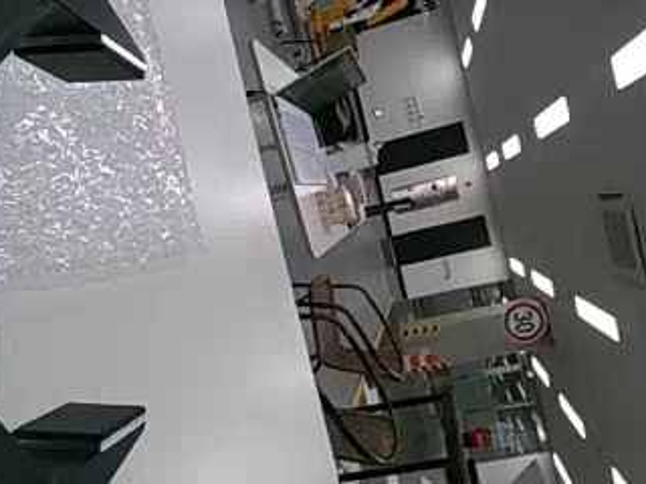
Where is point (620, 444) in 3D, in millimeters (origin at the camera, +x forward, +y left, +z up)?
(5045, -3632, -2483)

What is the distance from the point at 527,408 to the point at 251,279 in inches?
432.80

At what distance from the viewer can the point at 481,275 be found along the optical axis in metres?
9.603

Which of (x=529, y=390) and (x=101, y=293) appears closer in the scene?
(x=101, y=293)

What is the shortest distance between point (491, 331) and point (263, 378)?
25.298 ft

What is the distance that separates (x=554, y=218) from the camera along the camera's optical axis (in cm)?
556.3

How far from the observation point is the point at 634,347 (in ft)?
13.170

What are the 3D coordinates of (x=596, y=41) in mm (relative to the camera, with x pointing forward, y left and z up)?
(3419, -2259, 1666)

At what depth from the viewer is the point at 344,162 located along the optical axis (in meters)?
1.611

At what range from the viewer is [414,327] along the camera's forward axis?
7.919 m

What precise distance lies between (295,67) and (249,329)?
4665mm

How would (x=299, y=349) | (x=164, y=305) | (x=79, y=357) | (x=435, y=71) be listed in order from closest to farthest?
1. (x=79, y=357)
2. (x=164, y=305)
3. (x=299, y=349)
4. (x=435, y=71)

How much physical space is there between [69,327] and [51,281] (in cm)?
4.3

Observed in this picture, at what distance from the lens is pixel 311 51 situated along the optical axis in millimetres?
5364

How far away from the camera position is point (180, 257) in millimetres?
349

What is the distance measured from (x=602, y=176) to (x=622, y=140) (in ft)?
1.971

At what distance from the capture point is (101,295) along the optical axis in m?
0.302

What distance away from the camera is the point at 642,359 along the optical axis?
391.3cm

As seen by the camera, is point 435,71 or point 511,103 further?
point 435,71

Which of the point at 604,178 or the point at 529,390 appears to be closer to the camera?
the point at 604,178

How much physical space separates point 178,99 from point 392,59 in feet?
31.906

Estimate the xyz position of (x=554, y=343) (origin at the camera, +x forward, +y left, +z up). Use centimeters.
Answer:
(713.2, -392.2, -173.3)

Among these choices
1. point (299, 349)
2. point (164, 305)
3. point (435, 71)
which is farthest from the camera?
point (435, 71)
